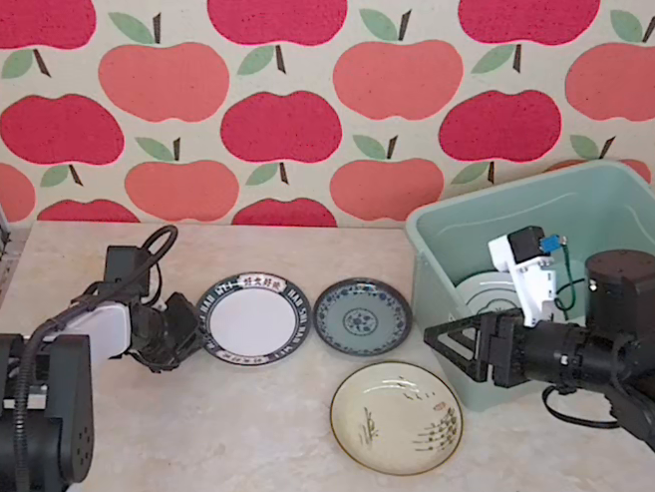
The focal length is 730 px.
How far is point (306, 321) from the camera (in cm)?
110.8
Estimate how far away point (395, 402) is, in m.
1.025
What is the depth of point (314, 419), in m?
1.016
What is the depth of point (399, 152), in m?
1.158
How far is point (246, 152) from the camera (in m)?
1.151
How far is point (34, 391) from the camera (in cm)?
65.4
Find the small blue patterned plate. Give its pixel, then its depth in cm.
(363, 317), 111.6 cm
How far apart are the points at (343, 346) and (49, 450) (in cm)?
55.3
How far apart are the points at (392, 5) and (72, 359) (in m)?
0.655
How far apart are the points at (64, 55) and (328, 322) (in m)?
0.538
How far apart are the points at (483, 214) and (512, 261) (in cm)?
36.6
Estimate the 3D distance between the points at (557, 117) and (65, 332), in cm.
81.3
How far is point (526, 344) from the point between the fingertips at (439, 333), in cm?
10.7
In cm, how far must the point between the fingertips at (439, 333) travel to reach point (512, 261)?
11.4
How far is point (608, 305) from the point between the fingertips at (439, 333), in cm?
19.2
